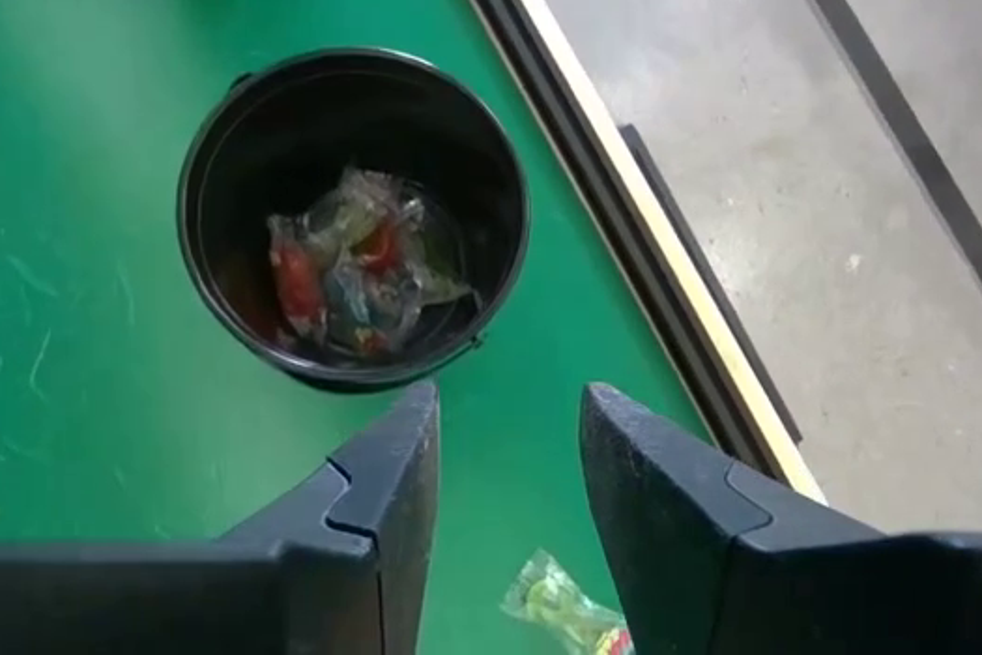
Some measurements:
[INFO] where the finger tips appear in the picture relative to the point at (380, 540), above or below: above
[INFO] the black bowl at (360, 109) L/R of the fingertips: left
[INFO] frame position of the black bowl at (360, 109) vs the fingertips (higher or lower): higher
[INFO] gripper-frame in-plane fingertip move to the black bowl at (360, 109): left: 0.064m, then up: 0.045m
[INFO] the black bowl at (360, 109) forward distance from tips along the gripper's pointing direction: 0.222m
